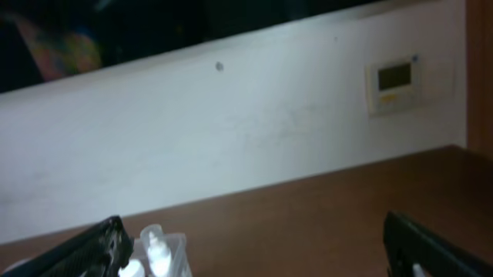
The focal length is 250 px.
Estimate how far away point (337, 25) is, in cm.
57.4
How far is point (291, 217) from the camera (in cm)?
53.6
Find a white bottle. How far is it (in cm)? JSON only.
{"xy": [158, 250], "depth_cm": 35.6}
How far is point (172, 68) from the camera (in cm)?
59.5
